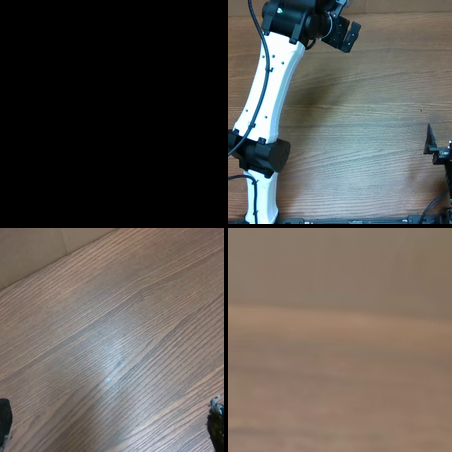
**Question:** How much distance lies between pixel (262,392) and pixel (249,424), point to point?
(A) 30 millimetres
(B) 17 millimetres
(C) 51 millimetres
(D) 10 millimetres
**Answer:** C

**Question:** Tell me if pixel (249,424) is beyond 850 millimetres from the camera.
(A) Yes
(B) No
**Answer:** B

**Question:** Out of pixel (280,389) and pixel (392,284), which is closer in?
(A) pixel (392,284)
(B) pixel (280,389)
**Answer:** B

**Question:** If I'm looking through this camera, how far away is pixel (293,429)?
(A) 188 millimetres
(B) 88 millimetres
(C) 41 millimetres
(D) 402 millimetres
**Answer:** D

